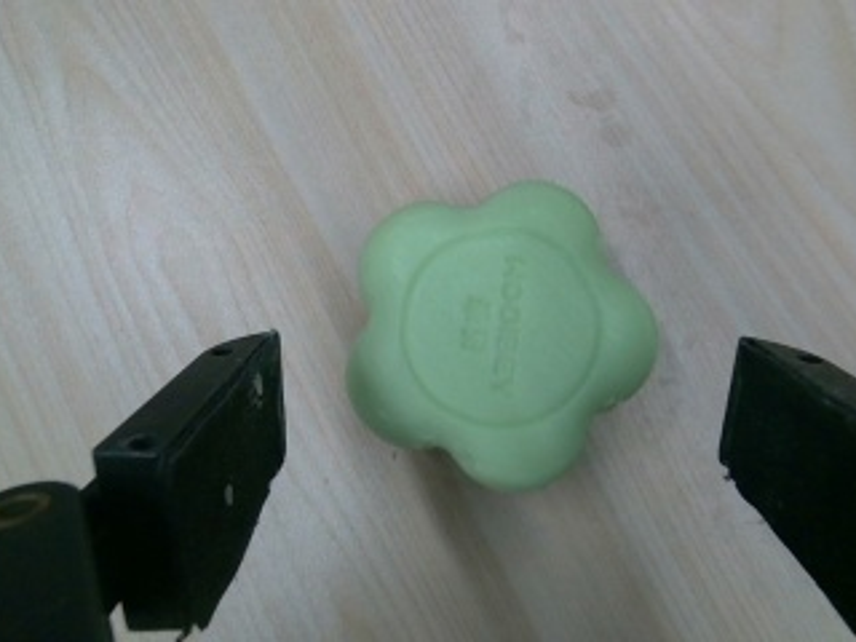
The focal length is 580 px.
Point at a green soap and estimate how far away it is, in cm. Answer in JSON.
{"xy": [506, 341], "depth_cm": 11.3}
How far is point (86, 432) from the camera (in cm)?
14.5
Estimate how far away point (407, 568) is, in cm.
14.4
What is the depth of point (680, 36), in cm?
15.5
